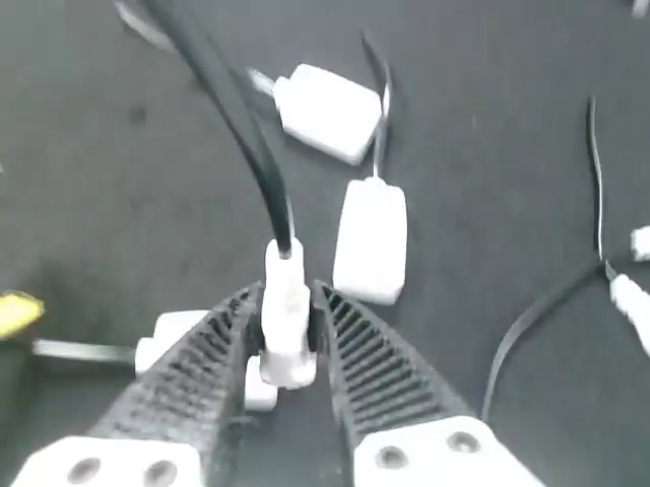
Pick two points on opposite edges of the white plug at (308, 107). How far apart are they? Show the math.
Actual size ≈ 4.2 cm
Endpoints: (295, 137), (326, 70)
Size in pixels = √((326 - 295)² + (137 - 70)²) = 74 px
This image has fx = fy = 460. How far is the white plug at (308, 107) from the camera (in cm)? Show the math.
Depth = focal length · actual size / size in pixels = 460 · 4.2 / 74 = 26.1 cm
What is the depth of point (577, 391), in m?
0.197
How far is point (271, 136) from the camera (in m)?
0.268
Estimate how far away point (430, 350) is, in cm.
20.5
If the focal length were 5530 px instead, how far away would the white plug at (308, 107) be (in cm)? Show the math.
Depth = focal length · actual size / size in pixels = 5530 · 4.2 / 74 = 313.9 cm
